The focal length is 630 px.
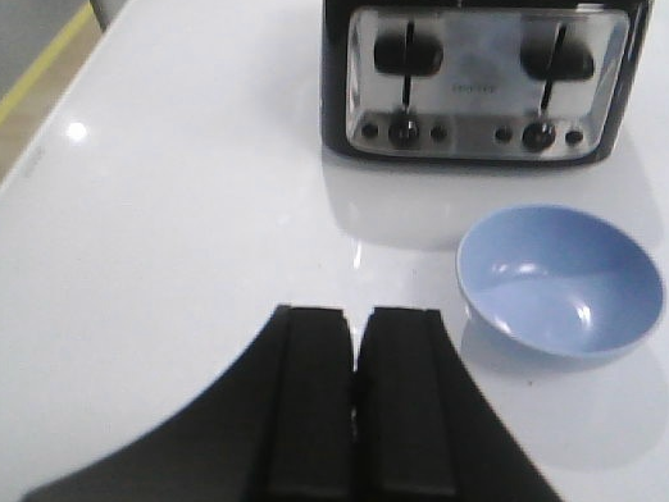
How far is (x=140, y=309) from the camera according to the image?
48.9 cm

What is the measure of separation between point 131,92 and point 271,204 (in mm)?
254

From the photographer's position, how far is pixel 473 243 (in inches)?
17.84

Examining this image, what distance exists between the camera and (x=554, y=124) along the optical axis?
531mm

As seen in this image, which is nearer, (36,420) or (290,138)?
(36,420)

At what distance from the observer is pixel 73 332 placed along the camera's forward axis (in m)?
0.48

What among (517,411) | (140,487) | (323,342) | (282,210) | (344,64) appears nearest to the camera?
(140,487)

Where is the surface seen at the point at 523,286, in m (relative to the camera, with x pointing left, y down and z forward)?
(-0.144, 0.027, 0.476)

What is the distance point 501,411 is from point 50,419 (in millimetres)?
295

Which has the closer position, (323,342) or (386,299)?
(323,342)

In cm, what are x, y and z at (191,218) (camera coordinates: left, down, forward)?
(12.5, -2.9, 55.6)

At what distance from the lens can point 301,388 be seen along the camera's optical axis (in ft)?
0.30

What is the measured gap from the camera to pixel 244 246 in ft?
1.73

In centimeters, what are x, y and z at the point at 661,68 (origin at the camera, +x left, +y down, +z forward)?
(-37.1, -20.7, 69.2)

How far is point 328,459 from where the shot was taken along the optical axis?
7.8cm

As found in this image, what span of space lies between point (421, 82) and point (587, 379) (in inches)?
10.37

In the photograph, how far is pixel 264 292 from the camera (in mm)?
493

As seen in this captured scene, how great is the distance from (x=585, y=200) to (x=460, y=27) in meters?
0.19

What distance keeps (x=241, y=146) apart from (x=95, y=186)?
5.49 inches

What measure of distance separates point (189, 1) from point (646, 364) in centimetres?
72.9

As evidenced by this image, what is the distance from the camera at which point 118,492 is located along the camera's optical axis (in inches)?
2.61

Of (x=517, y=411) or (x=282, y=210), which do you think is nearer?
(x=517, y=411)

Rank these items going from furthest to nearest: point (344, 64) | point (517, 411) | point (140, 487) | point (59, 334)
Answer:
point (344, 64), point (59, 334), point (517, 411), point (140, 487)
